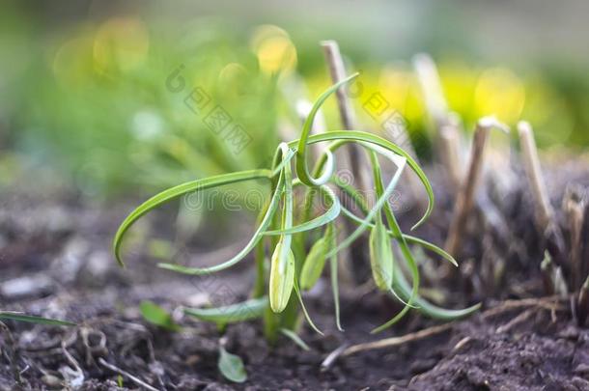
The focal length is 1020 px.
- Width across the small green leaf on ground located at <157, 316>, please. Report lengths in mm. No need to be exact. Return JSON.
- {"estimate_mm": 10}
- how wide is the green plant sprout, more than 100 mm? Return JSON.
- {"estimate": true}
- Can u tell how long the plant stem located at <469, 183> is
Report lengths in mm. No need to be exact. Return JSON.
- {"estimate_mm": 77}
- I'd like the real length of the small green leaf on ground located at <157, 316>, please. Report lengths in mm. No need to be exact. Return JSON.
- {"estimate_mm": 24}
